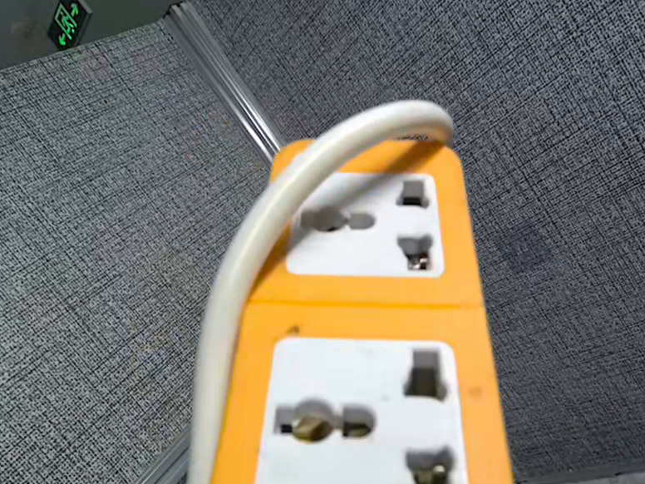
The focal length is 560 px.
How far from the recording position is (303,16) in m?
0.826

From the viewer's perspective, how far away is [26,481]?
1.857 feet

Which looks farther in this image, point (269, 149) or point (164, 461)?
point (269, 149)

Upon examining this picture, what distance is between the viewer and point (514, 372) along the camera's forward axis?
892 millimetres

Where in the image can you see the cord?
(245, 259)

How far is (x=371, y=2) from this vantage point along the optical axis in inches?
30.25

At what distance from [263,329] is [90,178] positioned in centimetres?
71.7

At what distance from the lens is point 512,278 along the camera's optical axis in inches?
32.51

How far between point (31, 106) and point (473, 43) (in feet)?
1.829

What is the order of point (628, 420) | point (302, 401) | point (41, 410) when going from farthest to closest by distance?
1. point (628, 420)
2. point (41, 410)
3. point (302, 401)

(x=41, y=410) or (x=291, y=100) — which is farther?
(x=291, y=100)

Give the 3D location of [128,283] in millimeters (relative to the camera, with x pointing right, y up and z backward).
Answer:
(-243, -54, -714)

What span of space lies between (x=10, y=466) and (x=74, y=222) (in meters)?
0.276

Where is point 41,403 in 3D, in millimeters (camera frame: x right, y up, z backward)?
(-304, -168, -604)

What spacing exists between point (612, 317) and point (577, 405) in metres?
0.169

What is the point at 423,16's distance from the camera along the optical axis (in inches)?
29.12

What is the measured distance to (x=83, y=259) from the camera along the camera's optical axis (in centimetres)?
69.3

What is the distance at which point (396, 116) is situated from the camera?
4.25 inches
